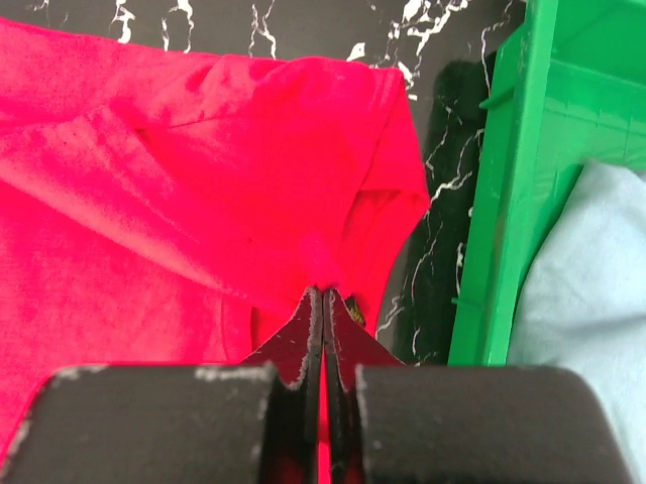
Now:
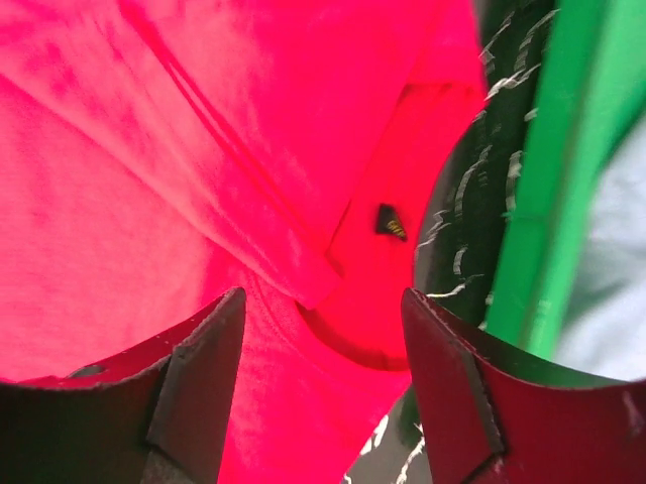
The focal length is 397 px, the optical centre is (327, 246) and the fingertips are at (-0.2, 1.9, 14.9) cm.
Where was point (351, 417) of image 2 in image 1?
out of view
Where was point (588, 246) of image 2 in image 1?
[527, 327]
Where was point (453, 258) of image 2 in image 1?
[410, 339]
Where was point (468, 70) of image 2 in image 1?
[413, 180]
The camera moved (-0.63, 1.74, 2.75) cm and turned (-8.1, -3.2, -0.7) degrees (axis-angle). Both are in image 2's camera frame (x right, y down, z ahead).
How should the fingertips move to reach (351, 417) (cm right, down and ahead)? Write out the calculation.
In image 1: out of view, so can't triangulate
Estimated depth ~ 22.4 cm
Right of the camera ~ 1.4 cm
Down from the camera ~ 9.8 cm
Offset = (right, down, depth) - fingertips = (1.4, 9.8, 22.4) - (-0.2, 1.9, 14.9) = (1.6, 7.9, 7.5) cm
Between the fingers? no
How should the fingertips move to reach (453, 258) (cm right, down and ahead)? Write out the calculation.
In image 1: (410, 339)
Lens distortion: small
Corrected for the turn = (410, 339) rotated by (8.1, 3.2, 0.7) degrees = (430, 283)
Shift in y = 283 - 258 = 25 px
Pixels from centre = 283 - 246 = 37 px
Depth = (focal length * move down - pixels from centre * move ahead) / shift = (397 * 1.74 - 37 * 2.75) / 25 = (690.78 - 101.75) / 25 = 589.03 / 25 = 23.6 cm
Right of the camera = (x - centre x) * depth / focal length = (453 - 327) * 23.6 / 397 = 7.5 cm
Down from the camera = (y - centre y) * depth / focal length = (258 - 246) * 23.6 / 397 = 0.7 cm
Offset = (right, down, depth) - fingertips = (7.5, 0.7, 23.6) - (-0.2, 1.9, 14.9) = (7.7, -1.2, 8.7) cm
Between the fingers? no
